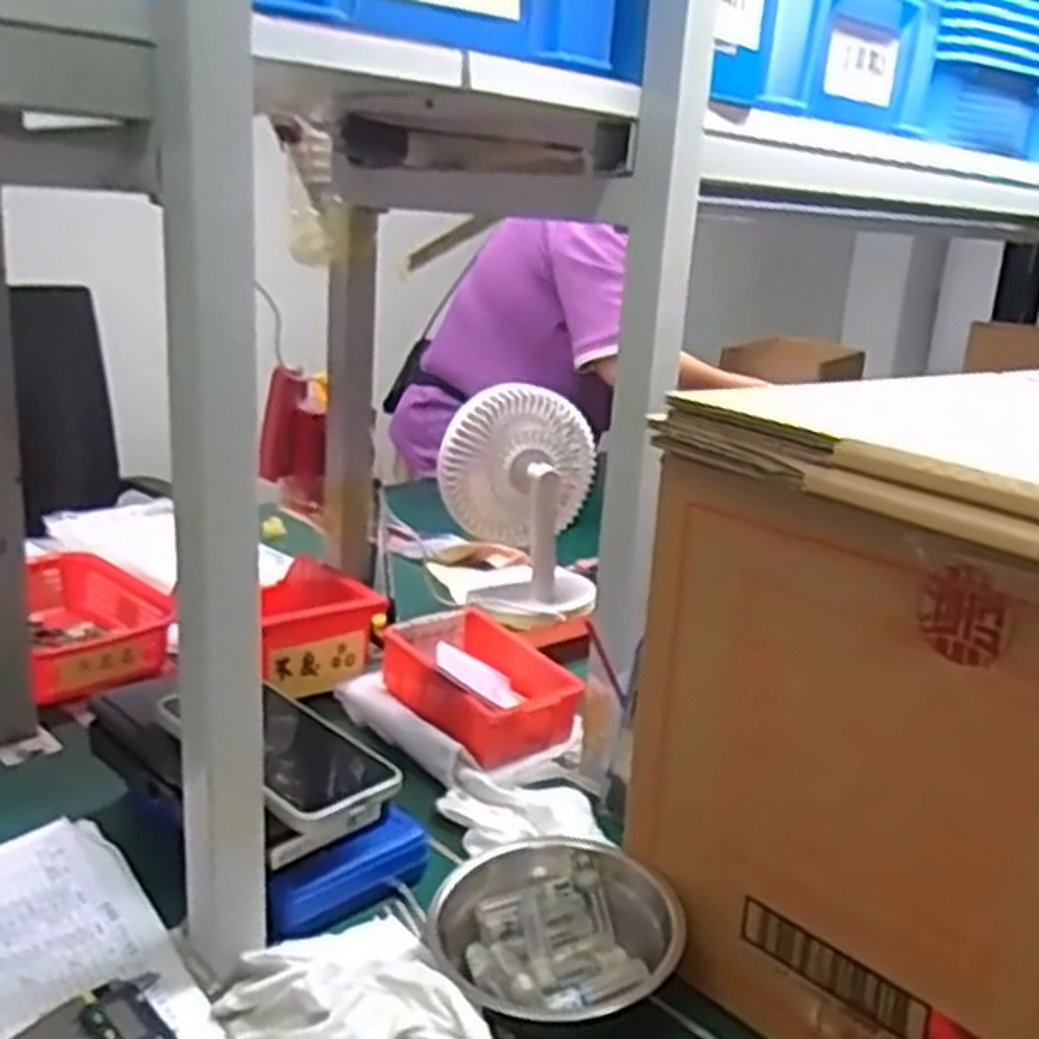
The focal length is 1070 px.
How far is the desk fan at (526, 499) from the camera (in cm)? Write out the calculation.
Edges: (517, 383), (517, 629)
Actual size ≈ 24.3 cm
Apparent size = 629 - 383 = 246 px
Depth = focal length × actual size / apparent size = 1070 × 24.3 / 246 = 105.7 cm
